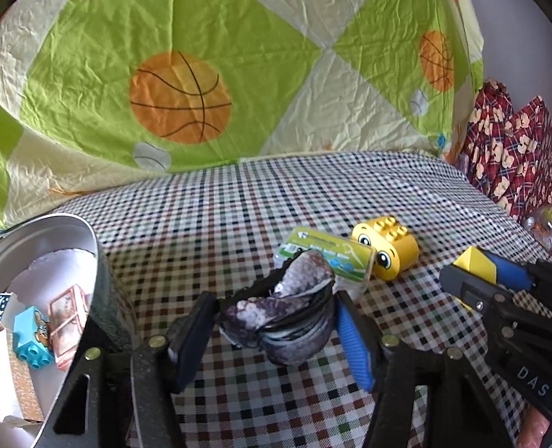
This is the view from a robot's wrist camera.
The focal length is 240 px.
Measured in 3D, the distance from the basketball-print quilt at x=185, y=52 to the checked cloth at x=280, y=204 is 264 mm.
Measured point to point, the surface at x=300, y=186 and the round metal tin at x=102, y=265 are 275 mm apart.
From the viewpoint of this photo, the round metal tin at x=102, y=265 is 116 mm away.
